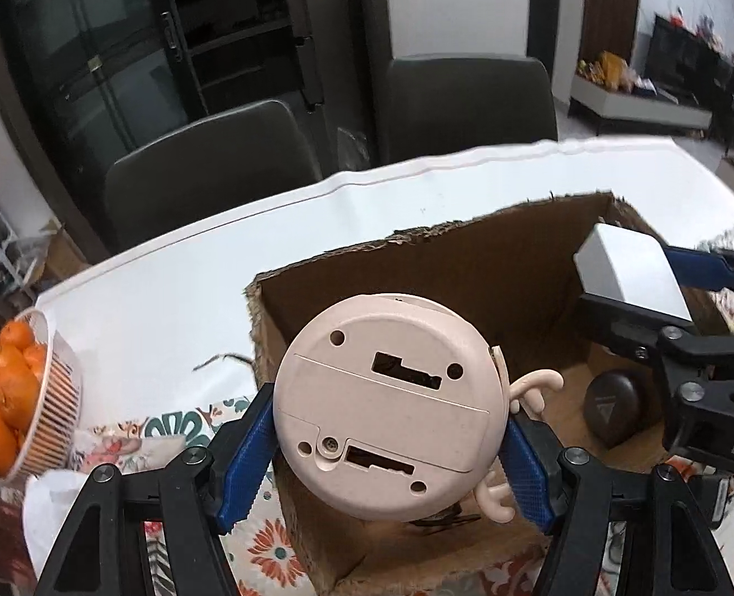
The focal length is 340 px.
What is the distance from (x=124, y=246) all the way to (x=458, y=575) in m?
0.643

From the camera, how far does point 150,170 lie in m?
0.451

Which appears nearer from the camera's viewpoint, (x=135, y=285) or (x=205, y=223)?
(x=135, y=285)

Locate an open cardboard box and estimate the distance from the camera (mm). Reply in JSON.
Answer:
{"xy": [444, 267], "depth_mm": 186}

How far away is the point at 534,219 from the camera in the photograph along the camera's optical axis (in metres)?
0.175

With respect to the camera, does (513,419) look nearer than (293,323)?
Yes

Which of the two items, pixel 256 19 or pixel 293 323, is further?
pixel 256 19

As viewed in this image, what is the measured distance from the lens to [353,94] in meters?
1.286

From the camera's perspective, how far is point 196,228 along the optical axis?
1.467 feet

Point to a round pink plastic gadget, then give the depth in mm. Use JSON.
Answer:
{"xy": [389, 406], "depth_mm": 83}

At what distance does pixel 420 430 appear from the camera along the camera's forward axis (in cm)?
7.9

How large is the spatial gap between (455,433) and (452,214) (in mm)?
354

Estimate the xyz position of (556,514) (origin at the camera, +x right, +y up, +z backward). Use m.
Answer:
(0.039, -0.046, -0.053)

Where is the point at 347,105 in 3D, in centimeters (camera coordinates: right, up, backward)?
(-9.4, 84.5, -132.9)

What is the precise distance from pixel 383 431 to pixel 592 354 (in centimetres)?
24.5

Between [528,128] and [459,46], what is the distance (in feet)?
2.360

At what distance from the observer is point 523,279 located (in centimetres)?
21.8

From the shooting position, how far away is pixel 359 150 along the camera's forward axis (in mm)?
1517

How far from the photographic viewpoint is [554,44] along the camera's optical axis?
1.864 metres
